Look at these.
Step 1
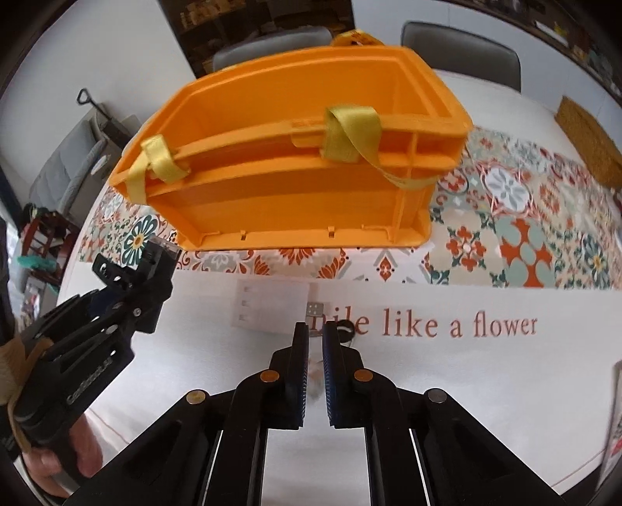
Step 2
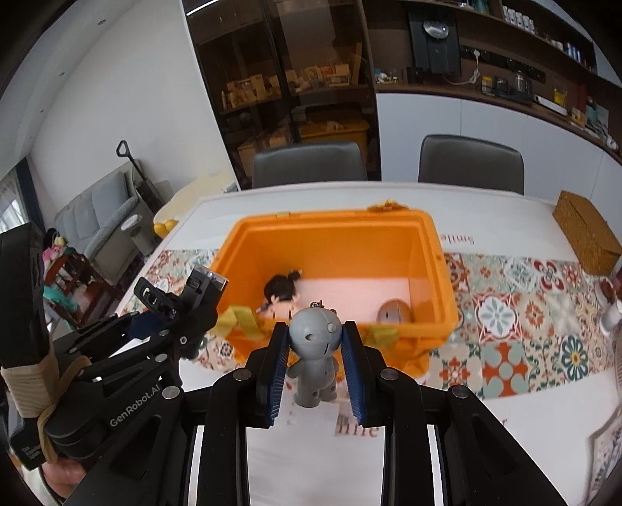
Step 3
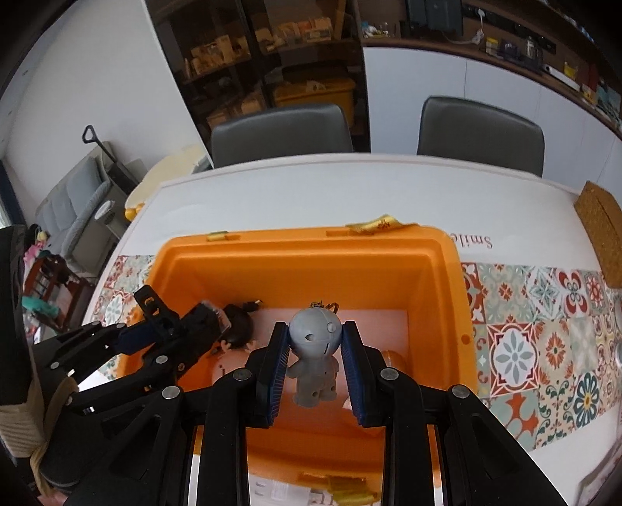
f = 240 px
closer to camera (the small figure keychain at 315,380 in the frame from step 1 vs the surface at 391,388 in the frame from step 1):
the surface at 391,388 in the frame from step 1
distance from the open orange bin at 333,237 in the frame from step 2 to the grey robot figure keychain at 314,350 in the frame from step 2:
26.4 centimeters
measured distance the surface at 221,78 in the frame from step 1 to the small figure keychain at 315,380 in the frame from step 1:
35.6 centimeters
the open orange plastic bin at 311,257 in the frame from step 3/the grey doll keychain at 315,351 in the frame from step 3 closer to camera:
the grey doll keychain
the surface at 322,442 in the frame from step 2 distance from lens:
25.6 centimeters
